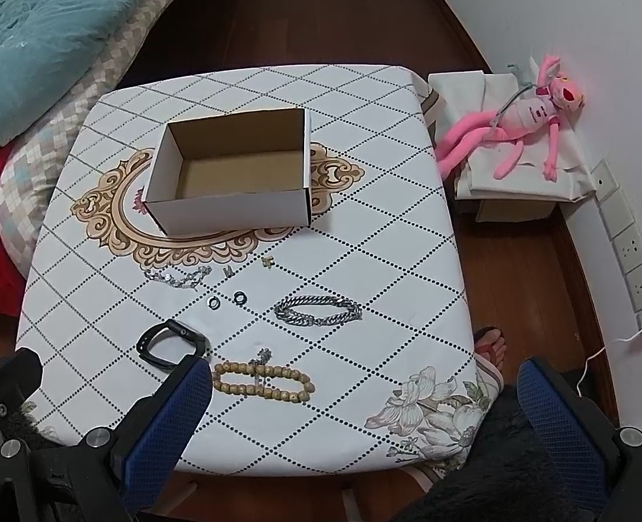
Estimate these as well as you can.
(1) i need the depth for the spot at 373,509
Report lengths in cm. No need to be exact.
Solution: I'd estimate 63 centimetres.
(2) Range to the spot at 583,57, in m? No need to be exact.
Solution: About 0.60 metres.
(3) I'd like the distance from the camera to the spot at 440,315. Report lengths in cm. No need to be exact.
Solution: 36 centimetres or so.
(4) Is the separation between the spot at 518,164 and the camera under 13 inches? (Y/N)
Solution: N
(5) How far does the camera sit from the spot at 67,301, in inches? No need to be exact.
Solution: The spot at 67,301 sits about 15 inches away.
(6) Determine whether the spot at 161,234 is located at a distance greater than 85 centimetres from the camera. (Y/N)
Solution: N
